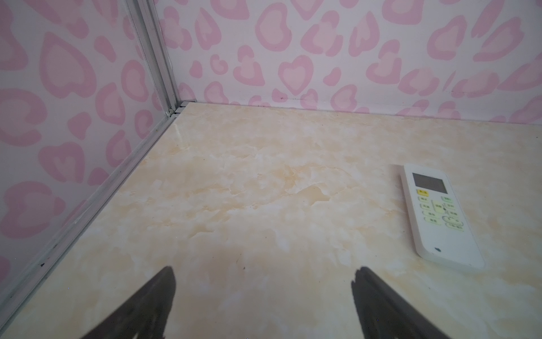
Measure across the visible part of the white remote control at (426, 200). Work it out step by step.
True size ≈ 13.0 cm
Edge pixels: (411, 164), (455, 268)
Size in the image = √((455 − 411)² + (268 − 164)²) = 113 px
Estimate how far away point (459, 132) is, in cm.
35.9
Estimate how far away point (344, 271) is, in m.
0.19
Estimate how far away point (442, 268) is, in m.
0.19
